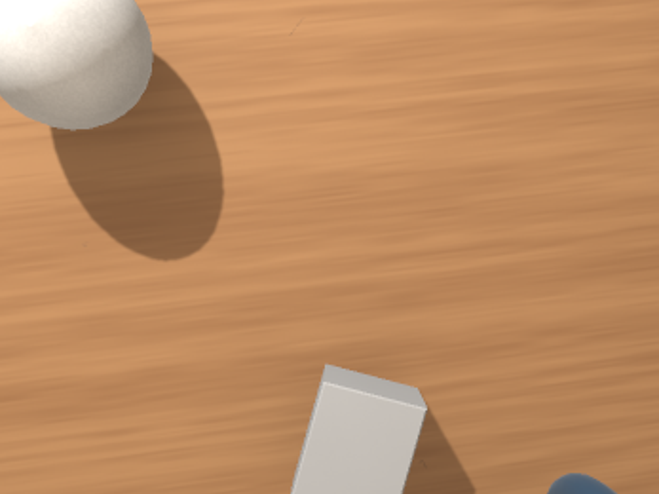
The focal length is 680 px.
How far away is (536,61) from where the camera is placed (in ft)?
0.635

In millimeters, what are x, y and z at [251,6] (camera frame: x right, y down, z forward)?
(-21, -66, 195)

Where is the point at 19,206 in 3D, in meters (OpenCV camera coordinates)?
(-0.085, -0.011, 0.197)

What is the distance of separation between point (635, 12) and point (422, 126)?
0.228ft

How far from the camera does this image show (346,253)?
0.196 m

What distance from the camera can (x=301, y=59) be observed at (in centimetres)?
19.5

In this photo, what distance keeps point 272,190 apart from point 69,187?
5.6cm

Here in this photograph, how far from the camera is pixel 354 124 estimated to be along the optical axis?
0.195 metres

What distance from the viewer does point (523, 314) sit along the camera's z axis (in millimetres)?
196

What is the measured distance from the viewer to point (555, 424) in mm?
197

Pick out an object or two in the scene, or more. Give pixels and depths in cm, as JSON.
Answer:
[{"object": "ball", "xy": [61, 42], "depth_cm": 15.7}, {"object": "block", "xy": [357, 451], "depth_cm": 17.4}]

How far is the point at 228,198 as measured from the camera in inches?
7.73

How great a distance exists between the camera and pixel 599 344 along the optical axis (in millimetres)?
196
